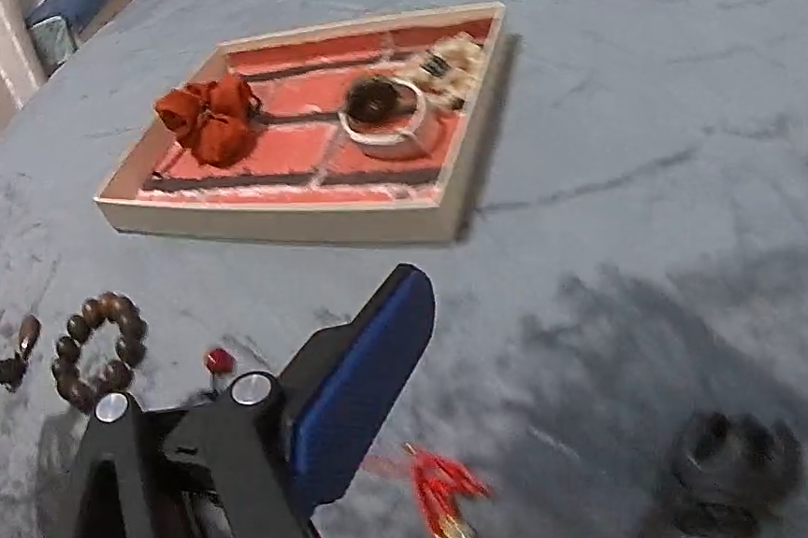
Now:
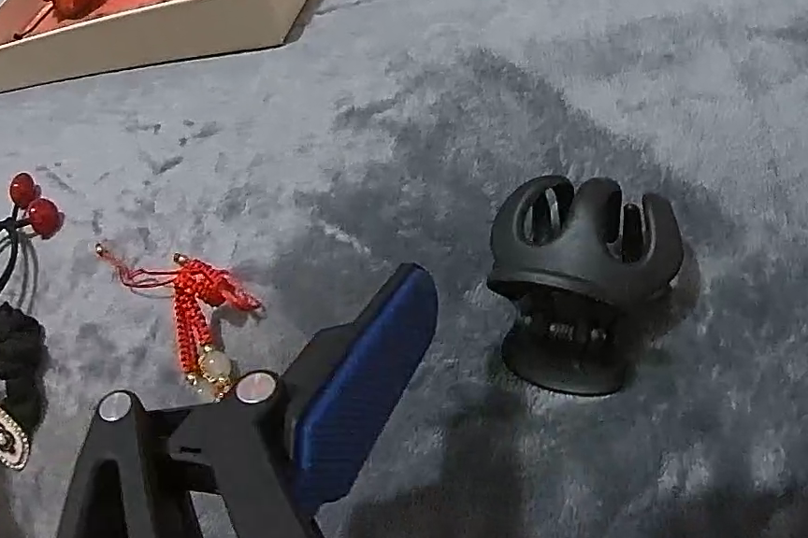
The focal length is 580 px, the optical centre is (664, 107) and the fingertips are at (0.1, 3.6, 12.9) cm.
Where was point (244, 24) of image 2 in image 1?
[415, 227]
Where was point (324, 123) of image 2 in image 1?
[516, 340]
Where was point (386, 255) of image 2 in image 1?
[591, 460]
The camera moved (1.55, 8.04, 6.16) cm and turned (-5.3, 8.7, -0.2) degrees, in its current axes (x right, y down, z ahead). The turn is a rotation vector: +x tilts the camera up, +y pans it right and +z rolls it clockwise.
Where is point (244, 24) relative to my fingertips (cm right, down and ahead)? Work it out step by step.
Match in image 1: (415, 227)
Lens distortion: too large to triangulate
Depth by eye ≈ 21.8 cm
Right of the camera ≈ -19.8 cm
Down from the camera ≈ -3.9 cm
From the fingertips = (right, down, depth) - fingertips = (-19.8, -3.9, 21.8) - (0.1, 3.6, 12.9) = (-19.9, -7.5, 8.9) cm
Between the fingers? no
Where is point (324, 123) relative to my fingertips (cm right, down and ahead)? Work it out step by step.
Match in image 1: (516, 340)
Lens distortion: too large to triangulate
Depth by eye ≈ 18.7 cm
Right of the camera ≈ -12.5 cm
Down from the camera ≈ 0.6 cm
From the fingertips = (right, down, depth) - fingertips = (-12.5, 0.6, 18.7) - (0.1, 3.6, 12.9) = (-12.6, -3.0, 5.8) cm
Between the fingers? no
